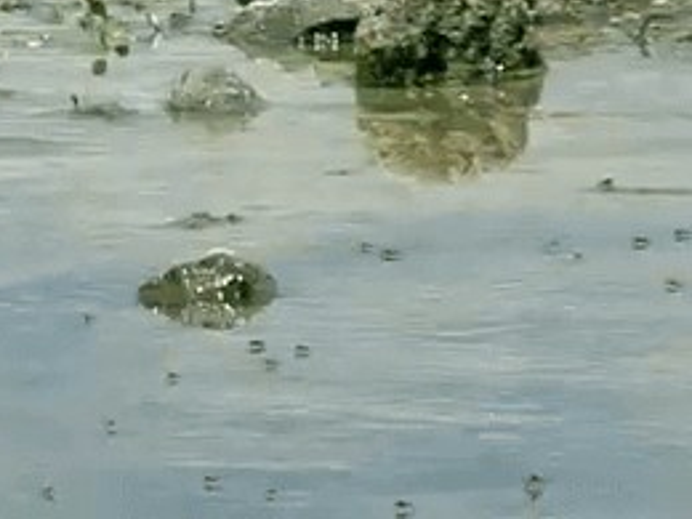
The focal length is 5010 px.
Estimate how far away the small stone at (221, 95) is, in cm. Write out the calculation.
Opposite edges: (165, 102), (265, 102)
True size ≈ 26.0 cm
Size in pixels = 265 - 165 = 100 px
Depth = focal length × true size / size in pixels = 5010 × 26.0 / 100 = 1302.6 cm
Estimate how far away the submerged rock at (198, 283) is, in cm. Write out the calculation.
Opposite edges: (148, 310), (268, 270)
True size ≈ 28.0 cm
Size in pixels = √((268 - 148)² + (310 - 270)²) = 126 px
Depth = focal length × true size / size in pixels = 5010 × 28.0 / 126 = 1113.3 cm
